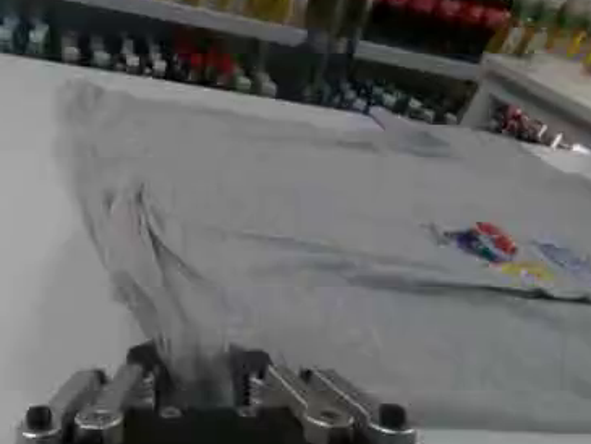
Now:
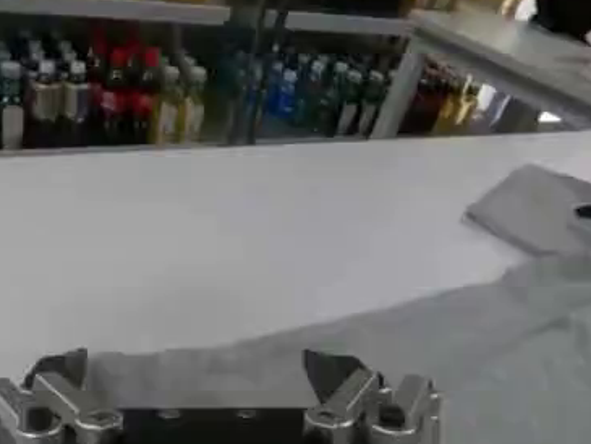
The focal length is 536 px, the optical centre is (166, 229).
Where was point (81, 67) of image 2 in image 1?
[163, 65]
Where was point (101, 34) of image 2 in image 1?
[186, 41]
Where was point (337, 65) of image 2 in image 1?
[411, 100]
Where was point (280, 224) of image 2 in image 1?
[229, 134]
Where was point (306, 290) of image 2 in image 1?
[221, 165]
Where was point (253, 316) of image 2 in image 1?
[169, 166]
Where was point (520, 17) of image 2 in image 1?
out of view
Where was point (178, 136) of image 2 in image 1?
hidden
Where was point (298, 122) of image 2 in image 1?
hidden
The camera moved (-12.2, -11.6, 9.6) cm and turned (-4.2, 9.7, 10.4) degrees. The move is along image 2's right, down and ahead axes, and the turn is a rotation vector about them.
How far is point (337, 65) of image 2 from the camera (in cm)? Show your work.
Match in image 1: (411, 100)
Lens distortion: small
Without the rotation = (411, 100) rotated by (4.2, -9.7, -10.4) degrees = (284, 33)
Parallax in x = 284 - 337 = -53 px
Pixels from centre = 284 - 166 = 118 px
Depth = (focal length * move right - pixels from centre * move ahead) / parallax = (536 * (-12.2) - 118 * 9.6) / (-53) = (-6539.2 - 1132.8) / (-53) = -7672 / (-53) = 144.8 cm
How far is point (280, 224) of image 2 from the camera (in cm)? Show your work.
Match in image 1: (229, 134)
Lens distortion: small
Without the rotation = (229, 134) rotated by (4.2, -9.7, -10.4) degrees = (117, 92)
Parallax in x = 117 - 280 = -163 px
Pixels from centre = 117 - 166 = -49 px
Depth = (focal length * move right - pixels from centre * move ahead) / parallax = (536 * (-12.2) - (-49) * 9.6) / (-163) = (-6539.2 - (-470.4)) / (-163) = -6068.8 / (-163) = 37.2 cm
